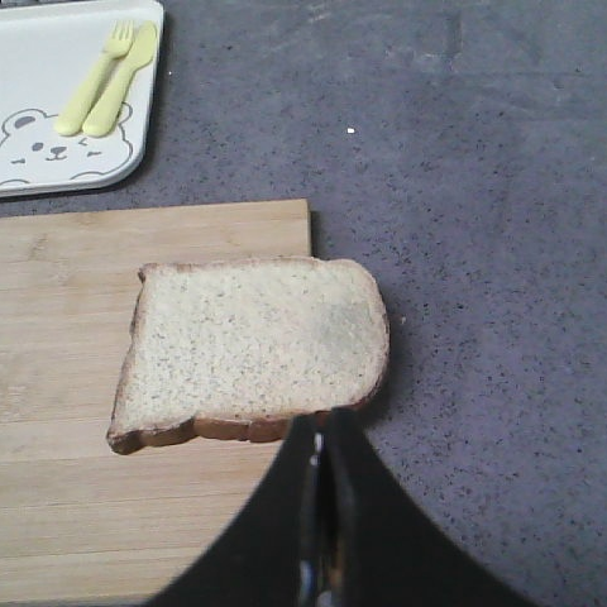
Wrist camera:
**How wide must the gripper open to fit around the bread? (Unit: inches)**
5.4 in

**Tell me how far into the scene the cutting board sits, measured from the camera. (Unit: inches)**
11.6 in

